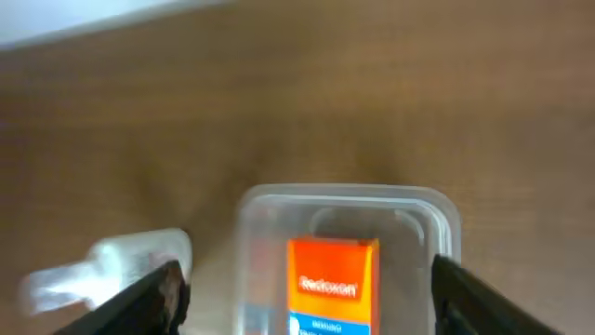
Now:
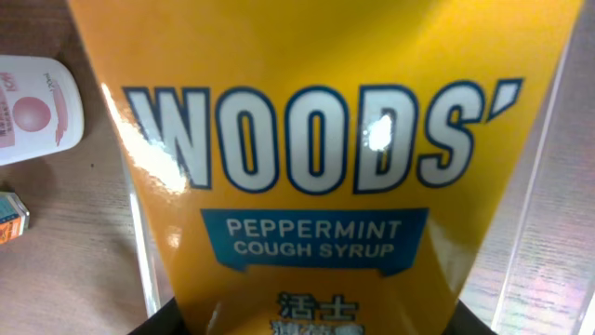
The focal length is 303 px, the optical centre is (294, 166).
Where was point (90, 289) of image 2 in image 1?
out of view
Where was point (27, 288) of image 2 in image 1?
out of view
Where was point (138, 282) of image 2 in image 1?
out of view
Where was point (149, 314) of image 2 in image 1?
out of view
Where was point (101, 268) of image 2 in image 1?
out of view
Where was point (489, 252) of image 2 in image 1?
out of view
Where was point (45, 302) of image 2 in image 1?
out of view
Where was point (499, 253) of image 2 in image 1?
out of view
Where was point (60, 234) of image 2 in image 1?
out of view
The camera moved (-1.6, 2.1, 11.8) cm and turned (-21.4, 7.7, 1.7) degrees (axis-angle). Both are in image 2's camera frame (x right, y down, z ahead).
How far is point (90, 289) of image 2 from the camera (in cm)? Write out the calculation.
In image 1: out of view, so can't triangulate
Depth ≈ 27.3 cm
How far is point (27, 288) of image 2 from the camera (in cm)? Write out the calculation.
In image 1: out of view, so can't triangulate
Depth ≈ 29.6 cm
